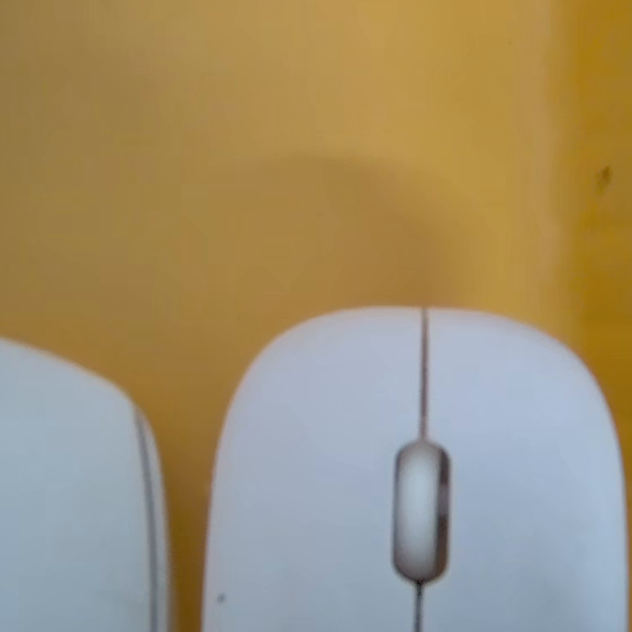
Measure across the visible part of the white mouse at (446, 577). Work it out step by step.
Actual size ≈ 5.3 cm
Edge pixels: (206, 577), (626, 577)
Apparent size = 626 − 206 = 420 px
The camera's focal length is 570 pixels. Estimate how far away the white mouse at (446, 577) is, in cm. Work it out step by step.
Depth = focal length × actual size / apparent size = 570 × 5.3 / 420 = 7.2 cm
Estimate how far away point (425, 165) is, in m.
0.098
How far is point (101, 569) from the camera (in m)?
0.075
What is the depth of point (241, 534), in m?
0.071
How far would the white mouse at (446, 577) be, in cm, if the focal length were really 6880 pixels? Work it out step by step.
Depth = focal length × actual size / apparent size = 6880 × 5.3 / 420 = 86.8 cm
